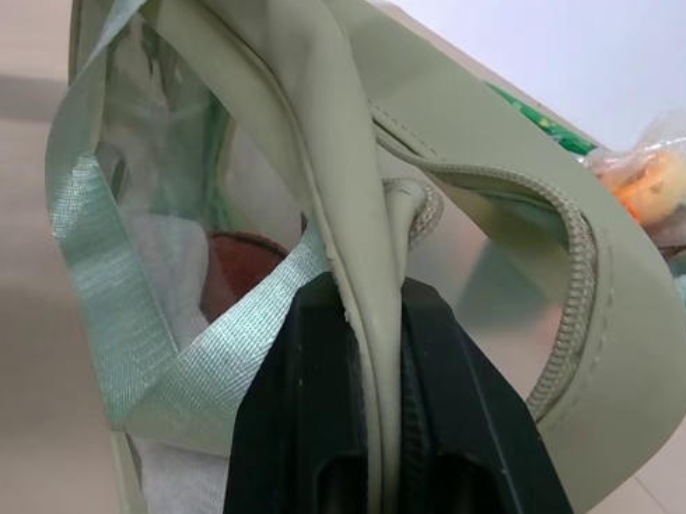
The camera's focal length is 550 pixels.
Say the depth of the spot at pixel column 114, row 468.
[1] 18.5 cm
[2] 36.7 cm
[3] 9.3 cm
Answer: 1
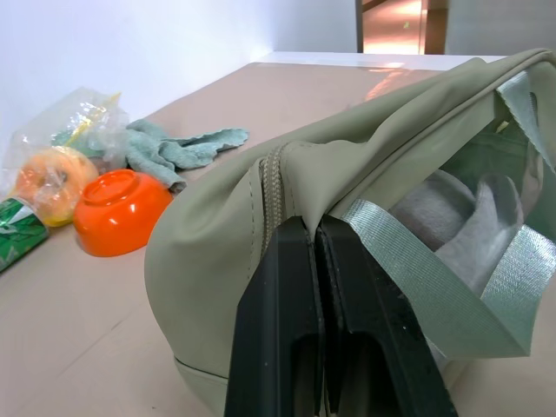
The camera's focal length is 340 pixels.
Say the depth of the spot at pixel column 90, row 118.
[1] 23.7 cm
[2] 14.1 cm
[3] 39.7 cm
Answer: 3
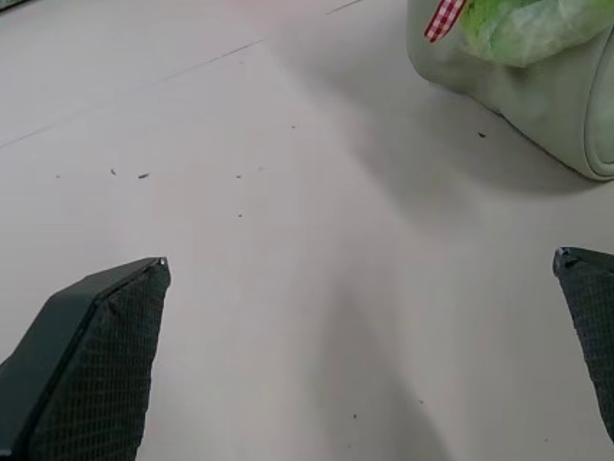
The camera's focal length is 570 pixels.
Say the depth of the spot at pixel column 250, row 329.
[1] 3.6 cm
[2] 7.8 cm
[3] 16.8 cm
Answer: 3
